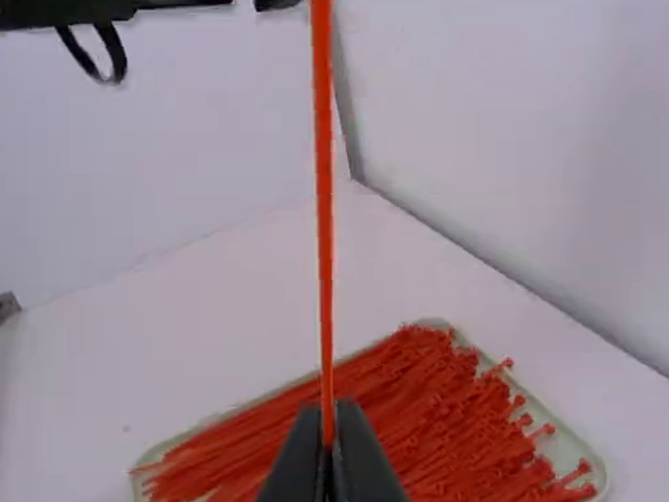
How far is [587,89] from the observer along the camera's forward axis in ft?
1.602

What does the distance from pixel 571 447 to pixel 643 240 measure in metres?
0.205

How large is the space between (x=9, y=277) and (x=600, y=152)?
2.736 feet

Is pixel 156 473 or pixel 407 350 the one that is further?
pixel 407 350

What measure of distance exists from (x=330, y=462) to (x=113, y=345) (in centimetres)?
70.6

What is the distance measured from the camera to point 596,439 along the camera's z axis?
18.23 inches

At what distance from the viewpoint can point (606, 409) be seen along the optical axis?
19.12 inches

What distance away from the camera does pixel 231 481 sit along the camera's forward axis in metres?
0.488

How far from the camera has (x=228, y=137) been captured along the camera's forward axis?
866mm

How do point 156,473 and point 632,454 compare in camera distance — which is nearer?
point 632,454

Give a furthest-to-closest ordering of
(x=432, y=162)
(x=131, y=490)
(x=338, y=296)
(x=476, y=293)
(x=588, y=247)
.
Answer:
1. (x=432, y=162)
2. (x=338, y=296)
3. (x=476, y=293)
4. (x=588, y=247)
5. (x=131, y=490)

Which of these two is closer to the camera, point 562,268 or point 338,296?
point 562,268

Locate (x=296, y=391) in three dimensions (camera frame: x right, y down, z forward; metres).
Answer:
(-0.042, 0.152, 0.564)

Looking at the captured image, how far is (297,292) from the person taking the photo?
0.730 metres

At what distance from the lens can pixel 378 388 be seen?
0.537m

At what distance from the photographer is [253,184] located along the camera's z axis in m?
0.918

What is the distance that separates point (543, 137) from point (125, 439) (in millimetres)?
559

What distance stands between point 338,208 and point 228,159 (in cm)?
20.8

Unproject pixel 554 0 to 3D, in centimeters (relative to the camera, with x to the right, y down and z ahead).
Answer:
(20.6, -23.5, 48.4)

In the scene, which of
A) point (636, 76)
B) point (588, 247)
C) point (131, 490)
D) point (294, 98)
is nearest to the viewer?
point (636, 76)

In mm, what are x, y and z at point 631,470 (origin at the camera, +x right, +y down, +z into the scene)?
(246, 182, 433)

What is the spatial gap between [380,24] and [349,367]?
1.654 ft

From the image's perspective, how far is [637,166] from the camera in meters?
0.472
